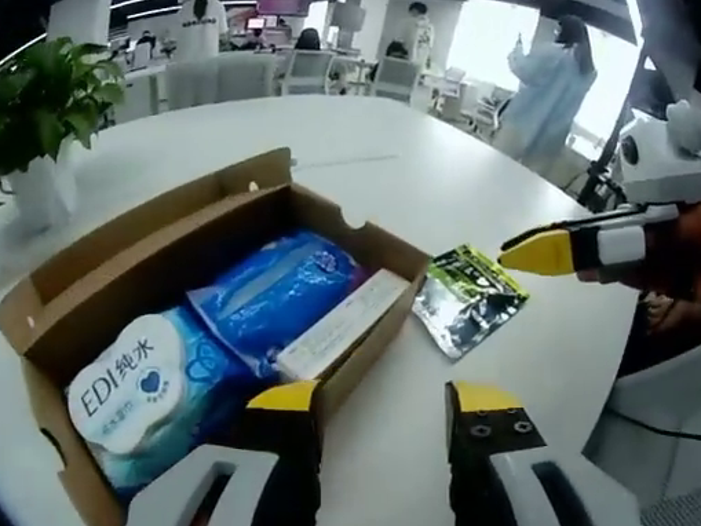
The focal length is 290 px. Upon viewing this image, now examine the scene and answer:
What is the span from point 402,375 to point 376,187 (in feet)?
1.06

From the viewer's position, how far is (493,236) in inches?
16.42

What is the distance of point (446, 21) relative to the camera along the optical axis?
380.8 centimetres

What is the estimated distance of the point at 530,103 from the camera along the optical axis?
49.98 inches

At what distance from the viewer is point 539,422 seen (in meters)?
0.20

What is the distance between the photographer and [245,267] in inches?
8.77

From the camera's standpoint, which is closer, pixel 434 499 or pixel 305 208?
pixel 434 499

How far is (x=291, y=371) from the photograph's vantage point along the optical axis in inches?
6.35

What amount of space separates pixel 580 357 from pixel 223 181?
50.1cm

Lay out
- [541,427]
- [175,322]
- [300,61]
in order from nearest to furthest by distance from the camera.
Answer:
[175,322], [541,427], [300,61]

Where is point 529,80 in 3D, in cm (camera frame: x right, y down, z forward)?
(99.8, -105.6, 119.8)

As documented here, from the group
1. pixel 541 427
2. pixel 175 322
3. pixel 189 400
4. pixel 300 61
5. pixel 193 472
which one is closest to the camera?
pixel 193 472

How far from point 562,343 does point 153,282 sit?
41.6cm

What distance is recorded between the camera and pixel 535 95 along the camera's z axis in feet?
4.01

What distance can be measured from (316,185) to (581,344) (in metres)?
0.45

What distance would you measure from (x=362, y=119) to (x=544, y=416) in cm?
84.0

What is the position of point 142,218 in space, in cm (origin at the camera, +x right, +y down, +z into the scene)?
(-24.0, -5.0, 27.1)

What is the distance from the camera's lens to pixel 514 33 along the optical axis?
10.594 ft

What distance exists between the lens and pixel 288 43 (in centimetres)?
261.3

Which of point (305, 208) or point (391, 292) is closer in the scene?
point (391, 292)

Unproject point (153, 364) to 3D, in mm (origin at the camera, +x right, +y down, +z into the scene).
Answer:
(-124, 62, 144)

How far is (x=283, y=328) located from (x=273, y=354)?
0.02 metres

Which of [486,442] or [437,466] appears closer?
[486,442]
